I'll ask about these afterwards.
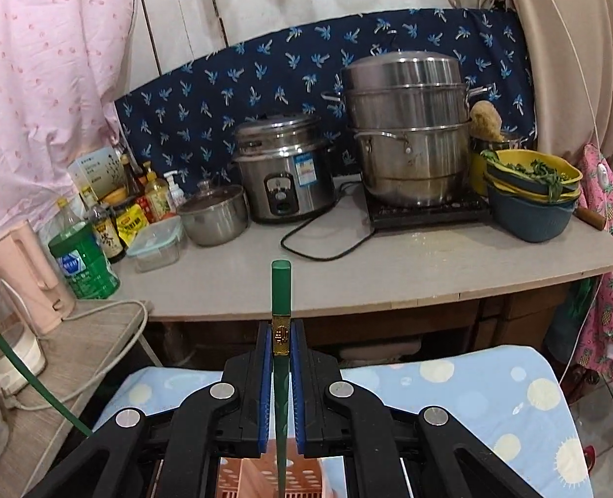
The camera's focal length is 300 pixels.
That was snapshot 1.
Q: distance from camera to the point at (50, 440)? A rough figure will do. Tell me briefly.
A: Around 25 centimetres.
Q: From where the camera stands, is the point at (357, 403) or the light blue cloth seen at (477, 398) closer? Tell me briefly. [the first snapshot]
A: It looks like the point at (357, 403) is nearer.
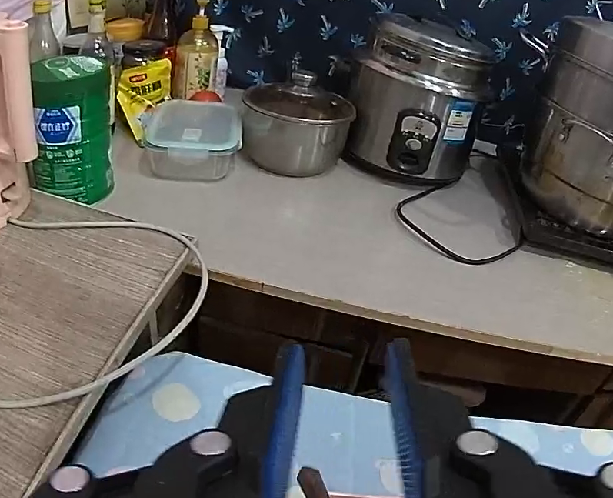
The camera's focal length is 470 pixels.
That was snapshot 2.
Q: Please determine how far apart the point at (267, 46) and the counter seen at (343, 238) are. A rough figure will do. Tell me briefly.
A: Approximately 61 centimetres.
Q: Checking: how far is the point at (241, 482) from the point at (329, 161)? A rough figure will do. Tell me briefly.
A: Close to 73 centimetres.
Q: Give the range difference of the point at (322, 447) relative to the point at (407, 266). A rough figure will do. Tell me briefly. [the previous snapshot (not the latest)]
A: -47 centimetres.
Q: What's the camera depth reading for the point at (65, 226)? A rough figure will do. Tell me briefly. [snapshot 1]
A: I'd estimate 72 centimetres.
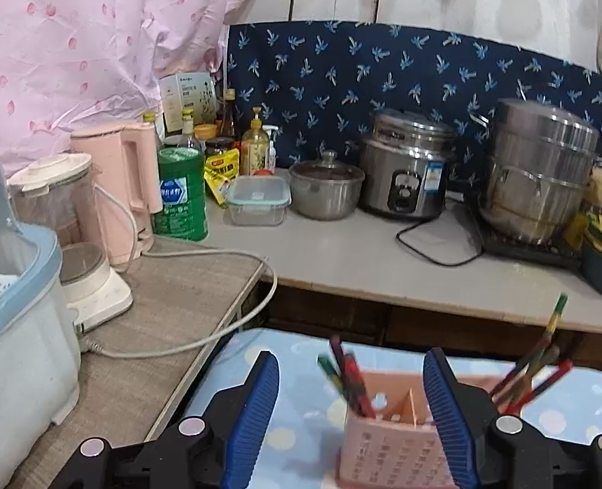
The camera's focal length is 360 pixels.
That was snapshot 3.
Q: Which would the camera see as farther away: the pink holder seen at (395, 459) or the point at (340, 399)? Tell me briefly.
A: I think the point at (340, 399).
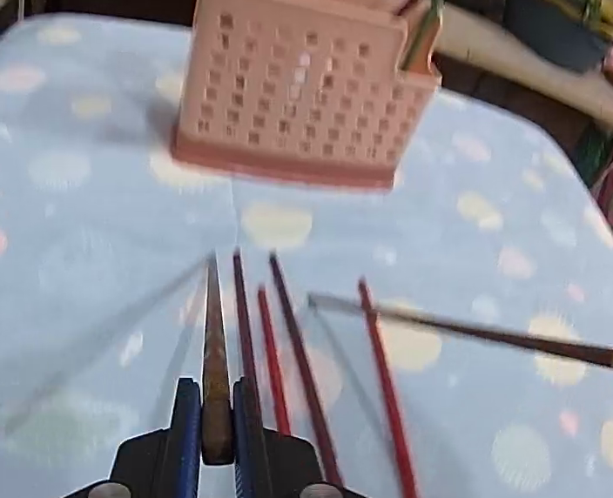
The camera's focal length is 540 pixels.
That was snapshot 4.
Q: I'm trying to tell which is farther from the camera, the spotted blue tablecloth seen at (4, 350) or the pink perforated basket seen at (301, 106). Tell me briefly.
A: The pink perforated basket is the more distant one.
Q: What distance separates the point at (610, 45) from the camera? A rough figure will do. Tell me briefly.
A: About 81 centimetres from the camera.
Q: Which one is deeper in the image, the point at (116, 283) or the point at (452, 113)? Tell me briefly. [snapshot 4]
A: That's the point at (452, 113).
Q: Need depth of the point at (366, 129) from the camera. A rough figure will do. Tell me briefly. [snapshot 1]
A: Close to 59 centimetres.
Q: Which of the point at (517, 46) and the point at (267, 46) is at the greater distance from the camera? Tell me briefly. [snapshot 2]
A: It's the point at (267, 46).
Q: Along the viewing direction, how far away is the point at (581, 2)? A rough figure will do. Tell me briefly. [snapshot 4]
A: About 74 centimetres.
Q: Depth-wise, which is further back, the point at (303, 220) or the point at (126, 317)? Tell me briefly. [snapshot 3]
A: The point at (303, 220) is deeper.
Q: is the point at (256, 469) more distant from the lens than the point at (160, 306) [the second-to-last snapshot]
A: No
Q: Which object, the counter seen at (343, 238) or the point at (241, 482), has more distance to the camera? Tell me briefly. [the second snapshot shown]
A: The counter seen at (343, 238) is the farther one.
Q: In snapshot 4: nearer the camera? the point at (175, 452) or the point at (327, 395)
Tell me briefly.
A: It's the point at (175, 452).
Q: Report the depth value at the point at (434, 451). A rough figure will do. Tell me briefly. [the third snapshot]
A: About 26 centimetres.
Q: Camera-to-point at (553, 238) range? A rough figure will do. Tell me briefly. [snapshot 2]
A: The depth is 67 centimetres.
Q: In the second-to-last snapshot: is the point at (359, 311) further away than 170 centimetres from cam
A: No
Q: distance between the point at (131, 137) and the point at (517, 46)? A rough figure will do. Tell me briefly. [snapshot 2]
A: About 79 centimetres, straight-line.
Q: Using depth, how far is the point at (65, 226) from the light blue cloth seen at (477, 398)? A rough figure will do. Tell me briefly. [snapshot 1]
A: ~107 centimetres
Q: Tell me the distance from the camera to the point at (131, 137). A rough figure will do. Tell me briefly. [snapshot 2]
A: 80 centimetres or so.
